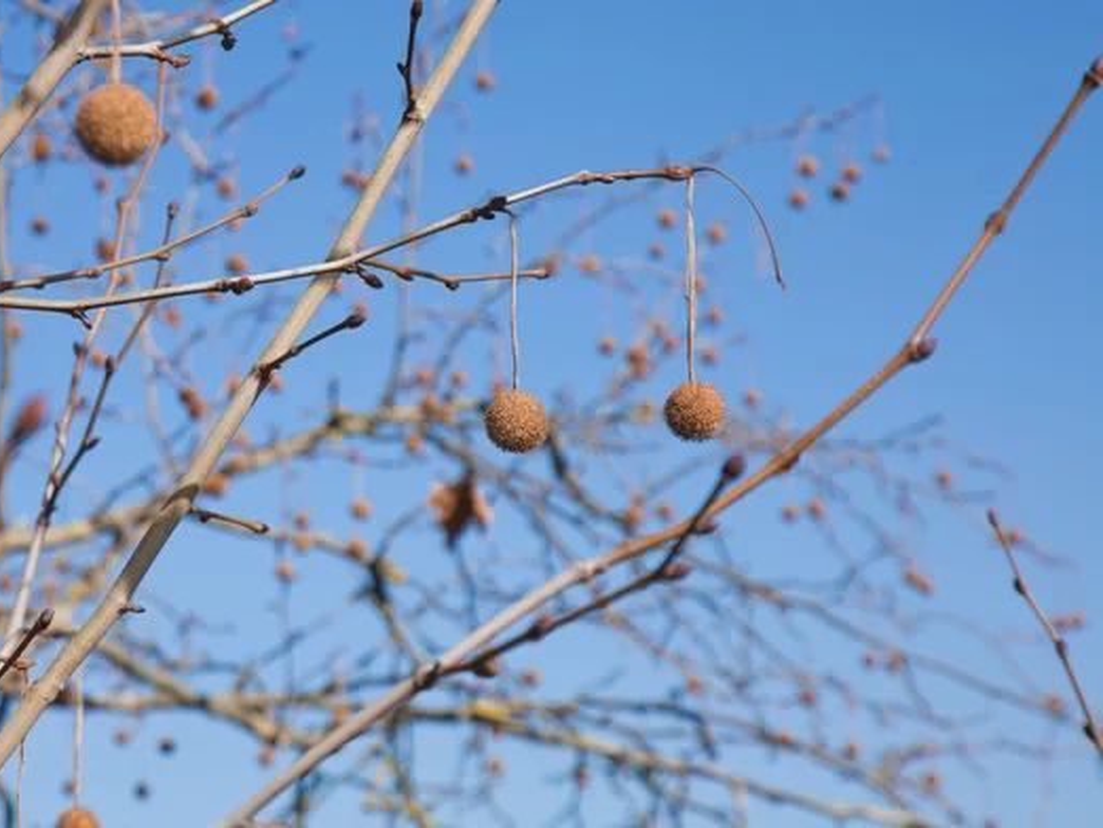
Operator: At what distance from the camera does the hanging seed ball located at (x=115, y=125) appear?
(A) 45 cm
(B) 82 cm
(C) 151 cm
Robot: B
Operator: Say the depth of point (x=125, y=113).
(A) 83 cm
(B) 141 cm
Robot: A
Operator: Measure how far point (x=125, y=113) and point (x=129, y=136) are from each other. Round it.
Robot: 1 cm
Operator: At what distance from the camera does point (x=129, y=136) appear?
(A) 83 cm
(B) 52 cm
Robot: A
